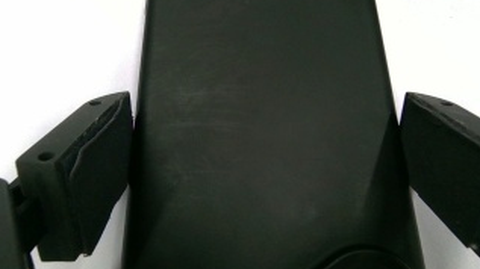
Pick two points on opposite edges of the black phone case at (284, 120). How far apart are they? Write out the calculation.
Physical span ~ 7.1 cm
Opposite edges: (137, 120), (395, 120)
Span in pixels = 395 - 137 = 258 px
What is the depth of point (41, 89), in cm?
10.8
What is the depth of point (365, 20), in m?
0.10
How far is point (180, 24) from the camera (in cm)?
9.6
